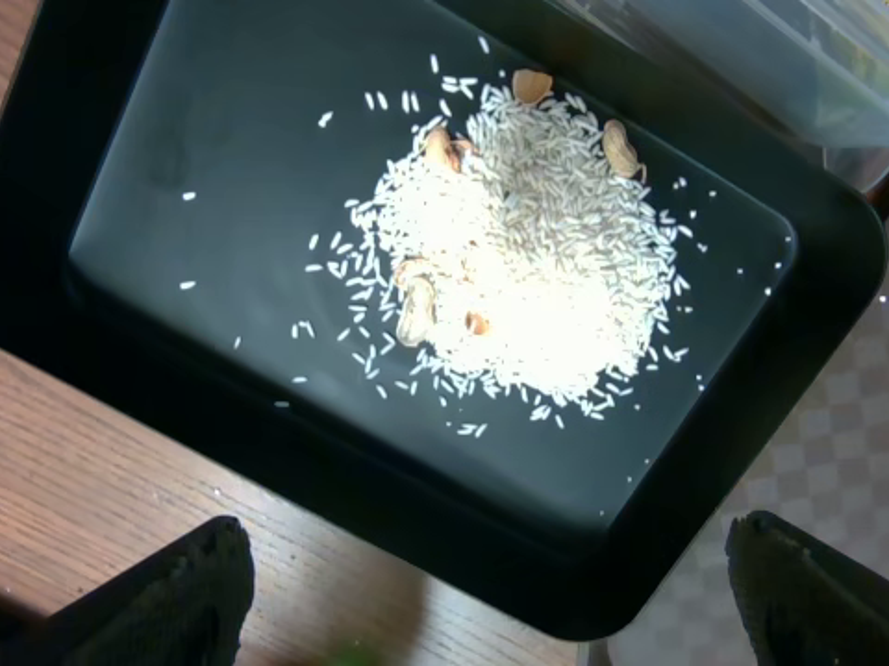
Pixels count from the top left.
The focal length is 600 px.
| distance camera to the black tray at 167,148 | 226 mm |
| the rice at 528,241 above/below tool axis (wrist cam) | up 4 mm |
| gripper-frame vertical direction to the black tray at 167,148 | up |
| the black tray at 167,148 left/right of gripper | left |
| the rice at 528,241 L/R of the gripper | right |
